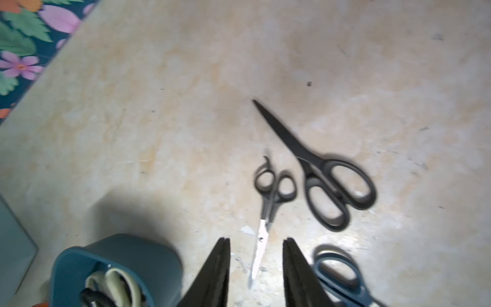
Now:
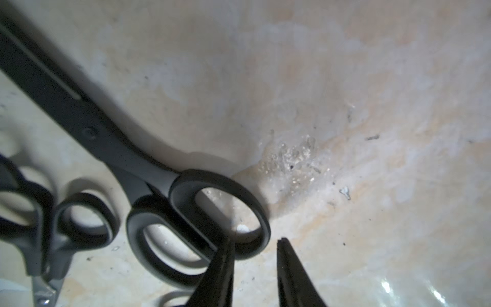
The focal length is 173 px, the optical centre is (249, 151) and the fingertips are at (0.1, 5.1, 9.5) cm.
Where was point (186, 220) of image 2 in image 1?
[329, 184]
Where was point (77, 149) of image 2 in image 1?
[285, 156]
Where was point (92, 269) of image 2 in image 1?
[283, 221]
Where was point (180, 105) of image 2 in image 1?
[321, 133]
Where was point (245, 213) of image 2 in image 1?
[358, 181]
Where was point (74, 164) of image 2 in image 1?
[283, 163]
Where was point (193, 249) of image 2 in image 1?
[335, 200]
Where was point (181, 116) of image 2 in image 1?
[322, 137]
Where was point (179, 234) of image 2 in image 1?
[327, 192]
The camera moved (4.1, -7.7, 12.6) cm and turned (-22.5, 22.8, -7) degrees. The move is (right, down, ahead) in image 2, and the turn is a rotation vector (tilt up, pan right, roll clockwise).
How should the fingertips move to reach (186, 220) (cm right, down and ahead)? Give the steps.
In image 1: (329, 184)
Lens distortion: small
Without the rotation = (329, 184) rotated by (22.5, -22.8, 7) degrees = (254, 119)
Parallax in y = 119 − 220 = -101 px
Pixels from centre = 119 − 151 = -32 px
Depth = (focal length × move down − pixels from centre × move ahead) ÷ parallax = (173 × (-7.7) − (-32) × 12.6) ÷ (-101) = (-1332.1 − (-403.2)) ÷ (-101) = -928.9 ÷ (-101) = 9.2 cm
Right of the camera ≈ -3.4 cm
Down from the camera ≈ 3.5 cm
Offset = (right, down, depth) − fingertips = (-3.4, 3.5, 9.2) − (0.1, 5.1, 9.5) = (-3.5, -1.6, -0.3) cm
Between the fingers? maybe
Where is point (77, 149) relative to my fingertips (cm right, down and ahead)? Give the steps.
In image 1: (285, 156)
Lens distortion: small
Without the rotation = (285, 156) rotated by (22.5, -22.8, 7) degrees = (218, 85)
Parallax in x = 218 − 77 = 141 px
Pixels from centre = 218 − 249 = -31 px
Depth = (focal length × move right − pixels from centre × move ahead) ÷ parallax = (173 × 4.1 − (-31) × 12.6) ÷ 141 = (709.3 − (-390.6)) ÷ 141 = 1099.9 ÷ 141 = 7.8 cm
Right of the camera = (x − centre x) × depth ÷ focal length = (77 − 249) × 7.8 ÷ 173 = -7.8 cm
Down from the camera = (y − centre y) × depth ÷ focal length = (149 − 151) × 7.8 ÷ 173 = -0.1 cm
Offset = (right, down, depth) − fingertips = (-7.8, -0.1, 7.8) − (0.1, 5.1, 9.5) = (-7.9, -5.2, -1.7) cm
Between the fingers? no
